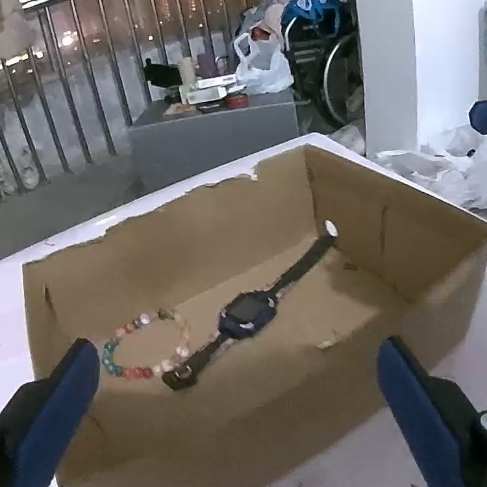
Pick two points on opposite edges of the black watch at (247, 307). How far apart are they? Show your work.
Actual size ≈ 3.8 cm
Endpoints: (237, 295), (265, 326)
Size in the image = √((265 − 237)² + (326 − 295)²) = 42 px
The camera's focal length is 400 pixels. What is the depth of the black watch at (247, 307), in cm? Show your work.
Distance = focal length × actual size / size in the image = 400 × 3.8 / 42 = 36.2 cm
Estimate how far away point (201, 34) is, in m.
2.15
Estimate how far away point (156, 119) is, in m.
1.26
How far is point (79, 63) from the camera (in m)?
1.91
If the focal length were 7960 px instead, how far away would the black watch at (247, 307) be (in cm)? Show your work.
Distance = focal length × actual size / size in the image = 7960 × 3.8 / 42 = 720.2 cm
